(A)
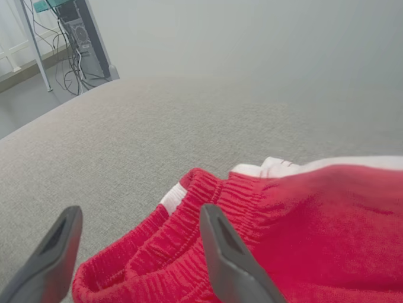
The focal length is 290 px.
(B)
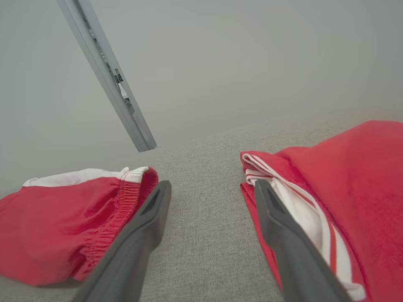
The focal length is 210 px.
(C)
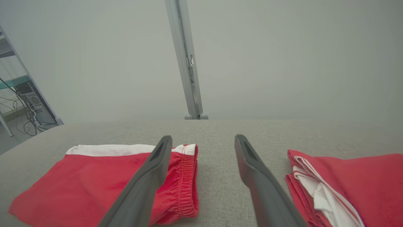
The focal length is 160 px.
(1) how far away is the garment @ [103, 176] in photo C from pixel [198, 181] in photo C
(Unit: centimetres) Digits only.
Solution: 14.7
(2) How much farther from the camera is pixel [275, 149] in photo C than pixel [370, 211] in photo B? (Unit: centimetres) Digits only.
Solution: 15.3
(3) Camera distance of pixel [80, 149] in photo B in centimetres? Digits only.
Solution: 72.7
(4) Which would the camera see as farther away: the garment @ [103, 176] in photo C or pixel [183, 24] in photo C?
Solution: pixel [183, 24] in photo C
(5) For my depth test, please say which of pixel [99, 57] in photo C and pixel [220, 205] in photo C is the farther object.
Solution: pixel [99, 57] in photo C
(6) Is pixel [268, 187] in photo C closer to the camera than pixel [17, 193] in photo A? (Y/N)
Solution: Y
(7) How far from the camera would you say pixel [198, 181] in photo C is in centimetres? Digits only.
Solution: 23.9
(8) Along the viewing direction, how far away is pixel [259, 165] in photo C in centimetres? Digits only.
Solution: 7.8
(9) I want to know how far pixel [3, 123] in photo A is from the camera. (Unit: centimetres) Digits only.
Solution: 160.0
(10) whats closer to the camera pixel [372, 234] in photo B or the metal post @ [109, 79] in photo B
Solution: pixel [372, 234] in photo B
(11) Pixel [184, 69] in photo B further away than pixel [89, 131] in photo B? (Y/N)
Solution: N
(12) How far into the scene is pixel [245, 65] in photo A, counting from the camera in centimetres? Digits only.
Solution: 73.7
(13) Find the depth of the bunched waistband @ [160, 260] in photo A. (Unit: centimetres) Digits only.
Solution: 12.5
